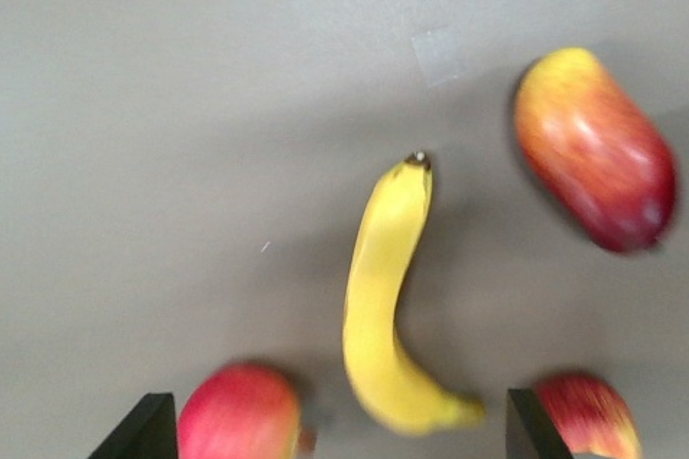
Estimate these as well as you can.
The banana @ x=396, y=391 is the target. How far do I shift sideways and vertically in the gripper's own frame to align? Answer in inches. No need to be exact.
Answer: 1 in to the right, 3 in down
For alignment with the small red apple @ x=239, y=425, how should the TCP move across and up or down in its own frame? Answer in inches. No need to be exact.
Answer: 3 in to the left, 4 in down
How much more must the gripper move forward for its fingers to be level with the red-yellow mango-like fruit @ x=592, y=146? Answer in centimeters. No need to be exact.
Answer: 12 cm
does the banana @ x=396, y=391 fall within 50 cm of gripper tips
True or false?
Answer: True
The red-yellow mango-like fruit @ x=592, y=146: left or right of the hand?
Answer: Right
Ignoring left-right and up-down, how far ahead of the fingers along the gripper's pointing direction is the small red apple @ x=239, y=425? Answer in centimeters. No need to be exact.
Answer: 16 cm
